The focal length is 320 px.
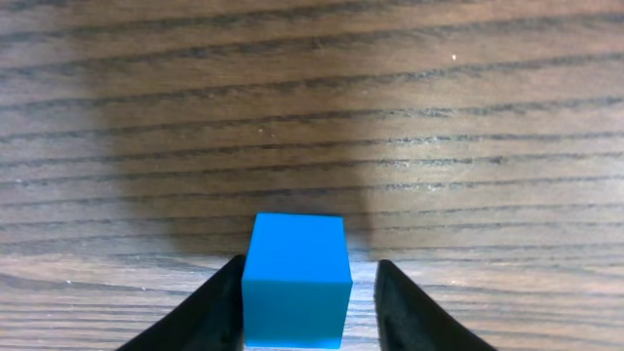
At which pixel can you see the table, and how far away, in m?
(507, 58), 0.078 m

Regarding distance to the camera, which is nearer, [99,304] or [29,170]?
[29,170]

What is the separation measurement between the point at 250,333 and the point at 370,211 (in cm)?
5.1

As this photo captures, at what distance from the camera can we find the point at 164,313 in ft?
0.38

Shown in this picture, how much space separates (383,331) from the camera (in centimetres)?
8.4

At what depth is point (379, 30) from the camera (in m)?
0.07

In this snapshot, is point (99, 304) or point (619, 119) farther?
point (99, 304)

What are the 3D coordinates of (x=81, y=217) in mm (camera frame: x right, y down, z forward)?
(-70, 12, 97)

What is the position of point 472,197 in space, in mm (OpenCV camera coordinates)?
(49, 6, 96)

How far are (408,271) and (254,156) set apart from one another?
0.07 meters

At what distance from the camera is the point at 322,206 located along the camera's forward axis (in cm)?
9.6

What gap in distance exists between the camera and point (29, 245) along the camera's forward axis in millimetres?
101

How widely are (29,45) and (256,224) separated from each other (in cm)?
6.9

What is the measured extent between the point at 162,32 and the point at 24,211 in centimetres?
7.1

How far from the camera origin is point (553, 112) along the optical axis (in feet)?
0.28

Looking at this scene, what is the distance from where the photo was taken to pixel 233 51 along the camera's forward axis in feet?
0.25

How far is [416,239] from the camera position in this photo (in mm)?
103

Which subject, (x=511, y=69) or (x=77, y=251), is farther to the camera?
(x=77, y=251)
